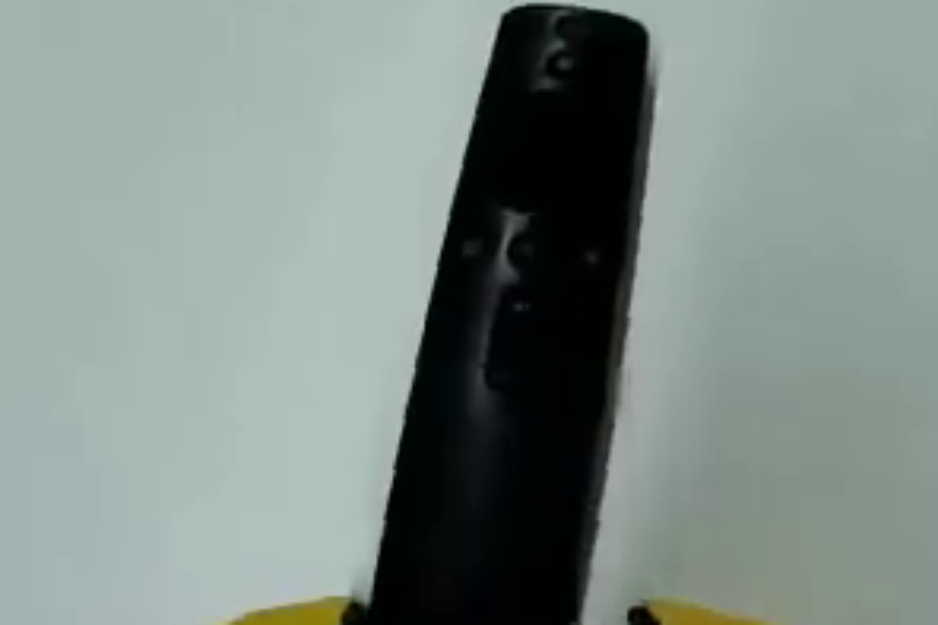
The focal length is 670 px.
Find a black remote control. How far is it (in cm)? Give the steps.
Pixel: (508, 414)
Edges: (424, 328), (617, 364)
Size in pixels = √((617 - 424)² + (364 - 328)²) = 196 px
True size ≈ 4.3 cm
Distance = focal length · true size / size in pixels = 670 · 4.3 / 196 = 14.7 cm
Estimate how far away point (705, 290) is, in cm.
16.0
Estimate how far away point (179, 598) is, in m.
0.138
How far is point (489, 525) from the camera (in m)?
0.128
